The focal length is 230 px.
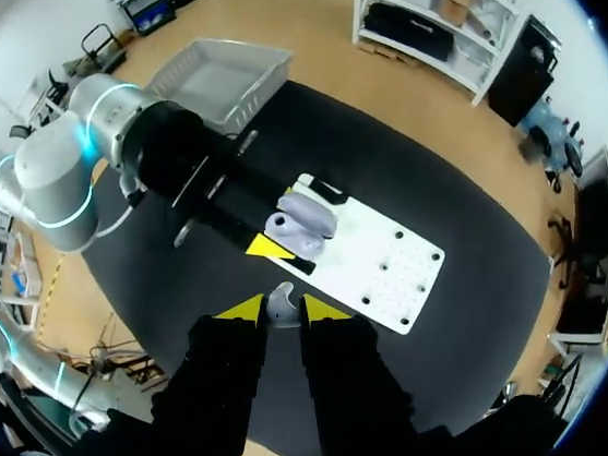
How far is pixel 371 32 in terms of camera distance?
1337 millimetres

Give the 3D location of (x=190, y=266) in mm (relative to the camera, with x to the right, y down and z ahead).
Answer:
(-202, 72, 376)

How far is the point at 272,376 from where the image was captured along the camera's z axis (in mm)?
331

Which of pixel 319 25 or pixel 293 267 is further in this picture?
pixel 319 25

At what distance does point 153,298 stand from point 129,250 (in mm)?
121

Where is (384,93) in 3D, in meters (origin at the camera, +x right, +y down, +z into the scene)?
(0.582, -0.936, 1.355)

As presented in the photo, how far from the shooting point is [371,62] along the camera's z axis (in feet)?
4.704

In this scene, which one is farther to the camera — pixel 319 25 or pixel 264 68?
pixel 319 25

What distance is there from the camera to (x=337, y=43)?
151.2cm

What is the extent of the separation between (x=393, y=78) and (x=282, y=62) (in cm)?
146.4

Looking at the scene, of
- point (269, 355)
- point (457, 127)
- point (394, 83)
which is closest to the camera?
point (269, 355)

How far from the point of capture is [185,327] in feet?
1.149

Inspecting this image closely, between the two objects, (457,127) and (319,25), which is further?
(319,25)

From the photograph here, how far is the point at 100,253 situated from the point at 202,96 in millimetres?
470

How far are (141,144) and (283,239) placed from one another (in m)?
0.128

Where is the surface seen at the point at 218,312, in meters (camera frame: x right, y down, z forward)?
(-0.142, 0.146, 0.356)

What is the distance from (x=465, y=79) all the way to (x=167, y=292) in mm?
2125

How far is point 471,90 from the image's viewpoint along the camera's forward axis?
1.344m

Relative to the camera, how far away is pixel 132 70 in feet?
5.691

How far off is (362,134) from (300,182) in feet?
0.545

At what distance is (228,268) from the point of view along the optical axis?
374mm

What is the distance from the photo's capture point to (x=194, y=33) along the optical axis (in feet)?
5.749

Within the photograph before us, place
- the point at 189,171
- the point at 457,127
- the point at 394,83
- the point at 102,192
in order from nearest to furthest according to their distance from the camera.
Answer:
1. the point at 189,171
2. the point at 102,192
3. the point at 457,127
4. the point at 394,83
